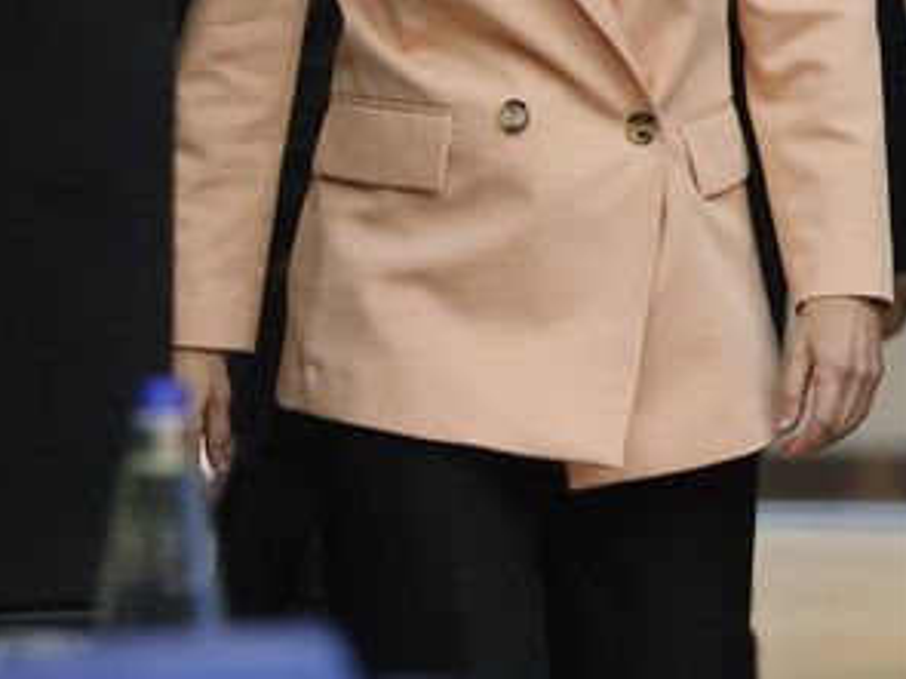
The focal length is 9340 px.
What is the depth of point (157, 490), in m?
4.629
